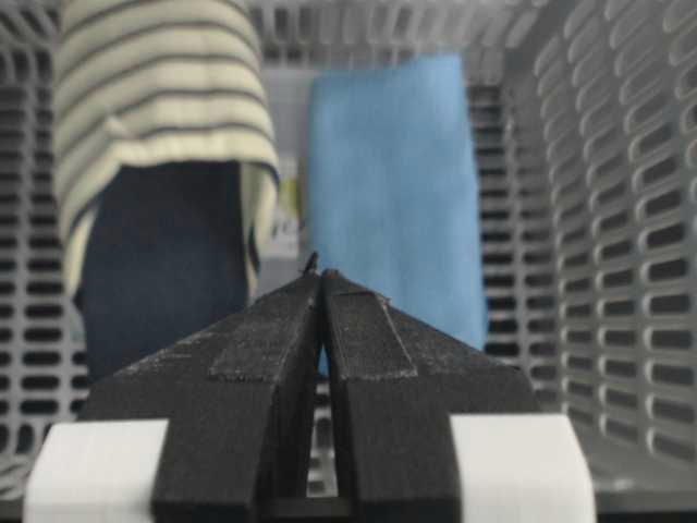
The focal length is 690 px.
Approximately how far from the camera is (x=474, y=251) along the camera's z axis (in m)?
0.320

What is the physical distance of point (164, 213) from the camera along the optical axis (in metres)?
0.296
